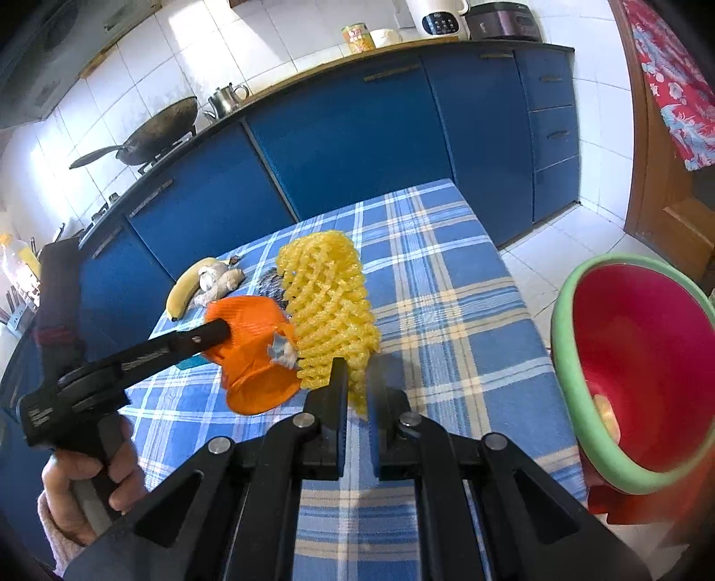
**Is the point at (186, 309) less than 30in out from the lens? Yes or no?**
yes

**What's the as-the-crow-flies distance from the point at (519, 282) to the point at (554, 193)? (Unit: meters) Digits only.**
0.479

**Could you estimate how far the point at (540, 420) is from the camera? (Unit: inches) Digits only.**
5.1

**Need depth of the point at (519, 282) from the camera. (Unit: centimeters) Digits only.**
85.6

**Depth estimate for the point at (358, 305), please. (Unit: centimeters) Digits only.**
12.3

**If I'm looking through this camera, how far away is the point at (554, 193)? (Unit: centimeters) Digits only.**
89.3

